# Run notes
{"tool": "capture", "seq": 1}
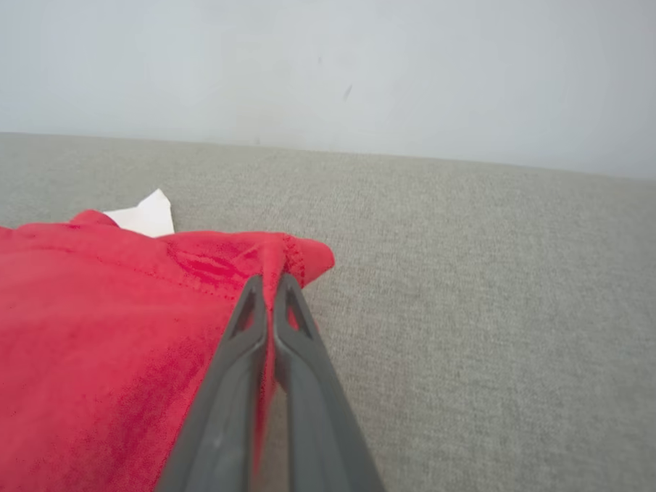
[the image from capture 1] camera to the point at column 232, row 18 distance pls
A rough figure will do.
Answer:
Looks like 16 inches.
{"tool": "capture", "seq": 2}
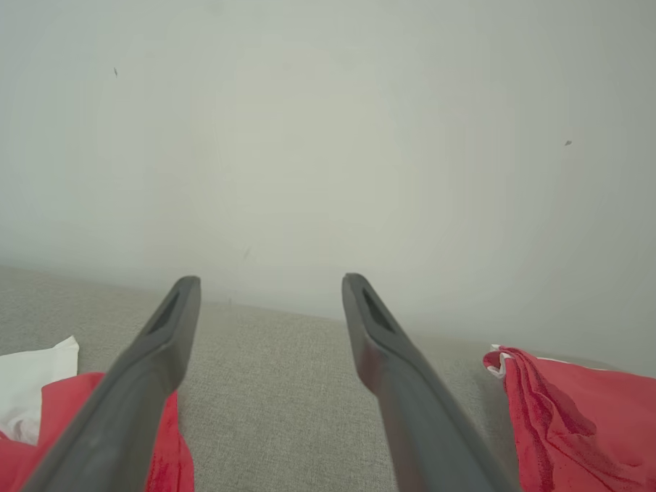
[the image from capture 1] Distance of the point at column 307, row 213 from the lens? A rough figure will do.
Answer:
9 inches or so.
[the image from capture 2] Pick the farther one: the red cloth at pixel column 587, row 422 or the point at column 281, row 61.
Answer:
I think the point at column 281, row 61.
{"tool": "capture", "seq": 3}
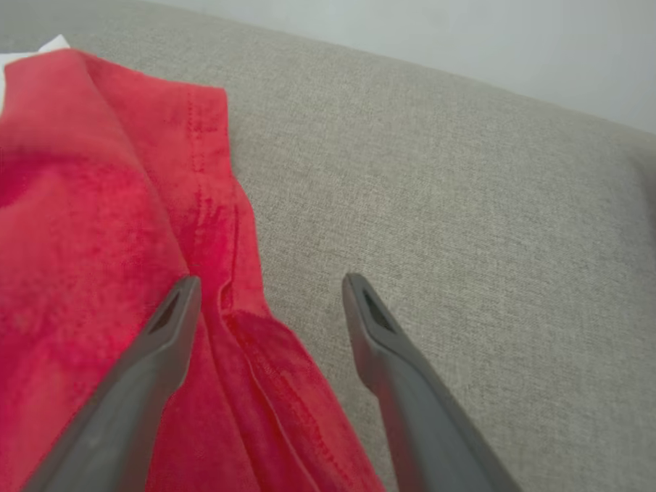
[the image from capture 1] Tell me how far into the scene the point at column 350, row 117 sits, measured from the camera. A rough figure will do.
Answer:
Estimated at 18 inches.
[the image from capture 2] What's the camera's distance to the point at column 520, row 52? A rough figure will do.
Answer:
The depth is 17 inches.
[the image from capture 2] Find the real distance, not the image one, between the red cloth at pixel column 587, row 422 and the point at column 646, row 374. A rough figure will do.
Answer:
About 18 inches.
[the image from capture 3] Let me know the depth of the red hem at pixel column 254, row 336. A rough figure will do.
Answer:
Close to 5 inches.
